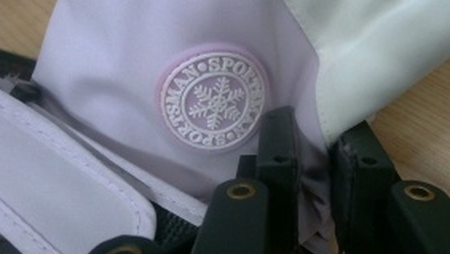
The glove at 216,26 has a depth from the camera of 7.9 centimeters.
From the image, the width of the round snowflake badge is estimated at 2.5 centimeters.
From the viewpoint of this photo, the round snowflake badge is 8.3 centimeters away.
